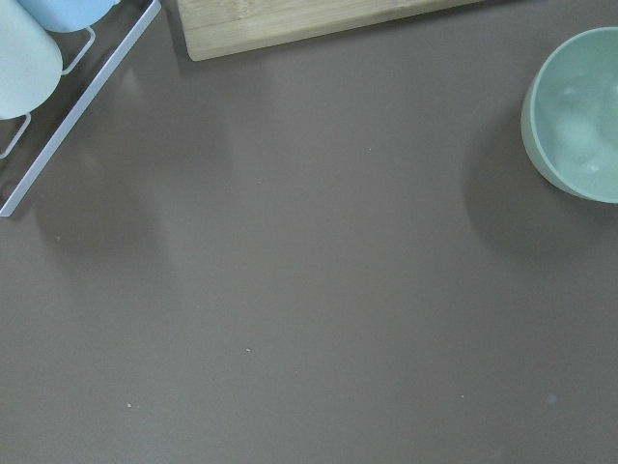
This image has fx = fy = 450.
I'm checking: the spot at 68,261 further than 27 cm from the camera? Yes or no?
Yes.
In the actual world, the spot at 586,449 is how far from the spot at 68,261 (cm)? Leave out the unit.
47.0
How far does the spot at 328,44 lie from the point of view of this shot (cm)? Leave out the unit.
38.5
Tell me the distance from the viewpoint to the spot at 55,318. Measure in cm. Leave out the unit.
37.3
